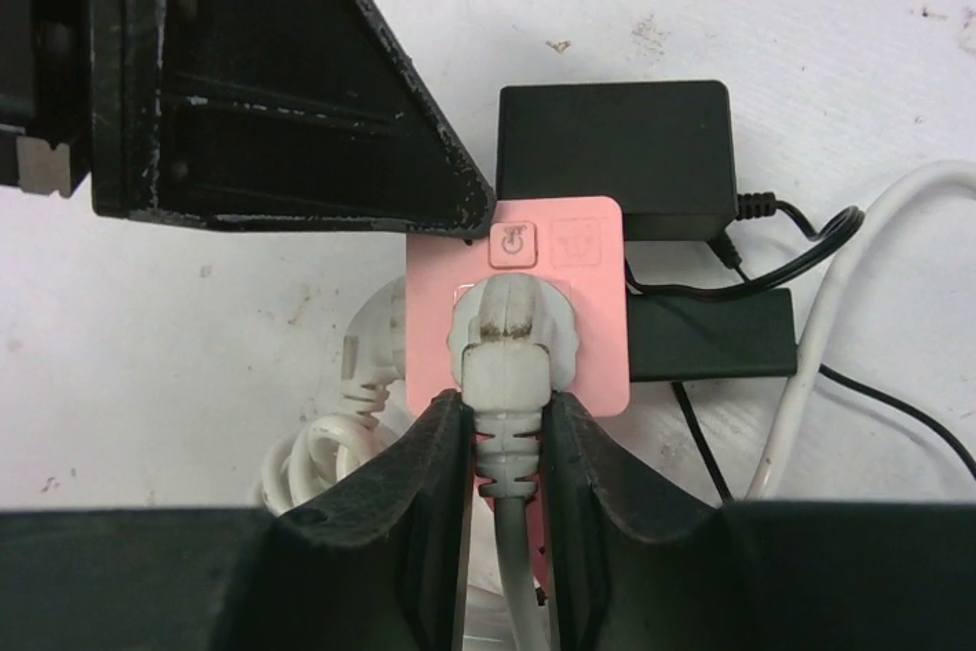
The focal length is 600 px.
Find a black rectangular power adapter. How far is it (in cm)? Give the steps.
Position in the image: (622, 141)
Edge pixels: (499, 161), (733, 161)
Apparent size = 733 − 499 = 234 px
Actual size ≈ 7.0 cm
Depth = focal length × actual size / apparent size = 600 × 7.0 / 234 = 17.9 cm
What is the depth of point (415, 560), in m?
0.074
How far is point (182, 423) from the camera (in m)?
0.277
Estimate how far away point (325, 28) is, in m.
0.116
